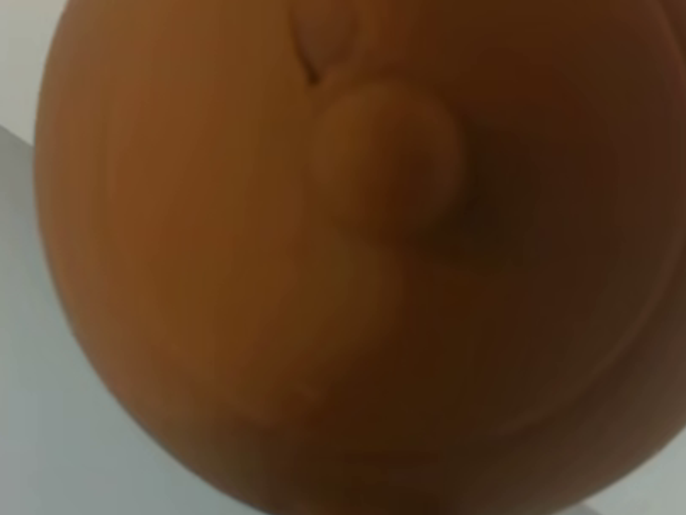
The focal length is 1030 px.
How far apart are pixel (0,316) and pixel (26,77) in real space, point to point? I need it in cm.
7.7 centimetres
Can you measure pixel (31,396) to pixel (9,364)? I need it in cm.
1.3 centimetres
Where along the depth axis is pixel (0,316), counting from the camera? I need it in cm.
33.8 centimetres
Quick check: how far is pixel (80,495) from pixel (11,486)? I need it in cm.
2.1 centimetres
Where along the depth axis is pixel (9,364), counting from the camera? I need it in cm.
33.1 centimetres
